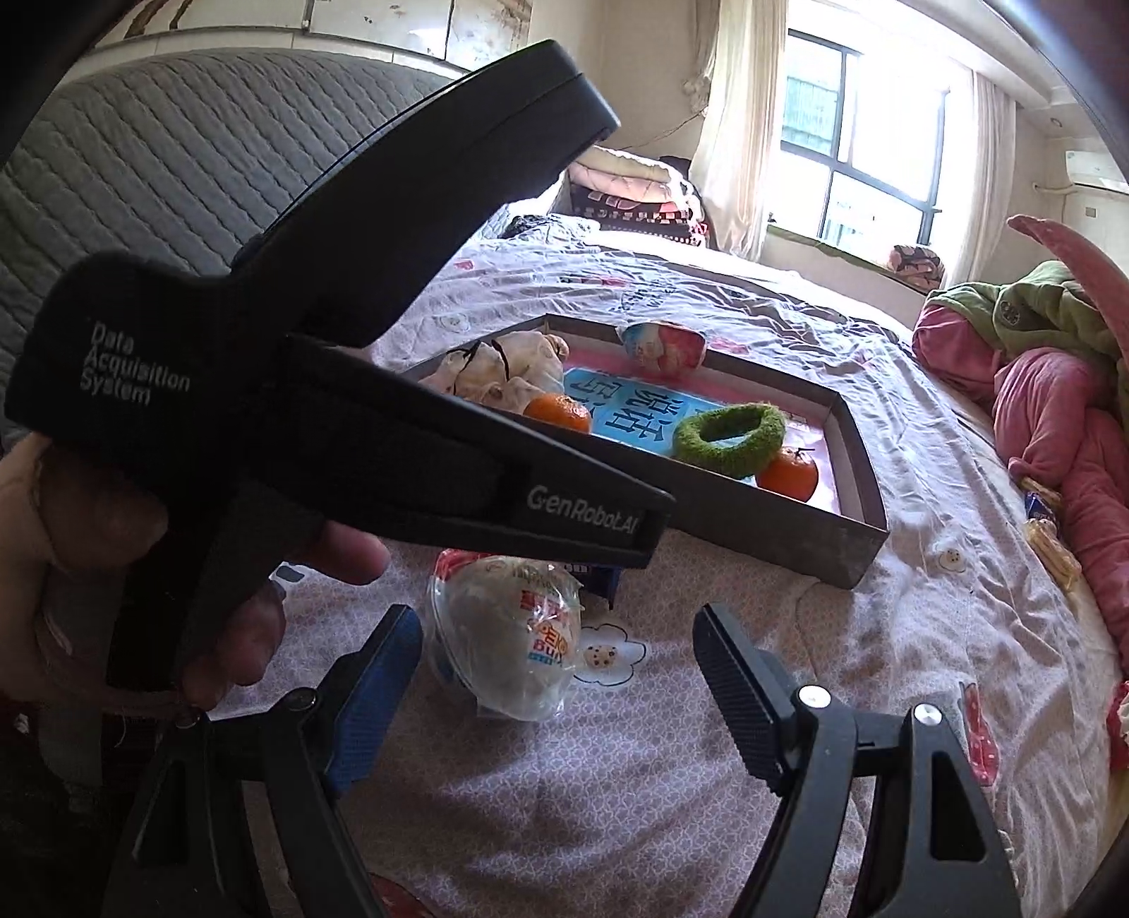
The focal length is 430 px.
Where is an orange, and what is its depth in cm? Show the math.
Pixel: (558, 409)
Edge pixels: (530, 401), (591, 419)
Size in the image = √((591 − 530)² + (419 − 401)²) = 64 px
Real size ≈ 3.5 cm
Depth = focal length × real size ÷ size in the image = 430 × 3.5 ÷ 64 = 23.5 cm
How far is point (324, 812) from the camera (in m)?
0.04
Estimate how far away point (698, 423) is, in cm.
25.7
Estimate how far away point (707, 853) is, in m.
0.09
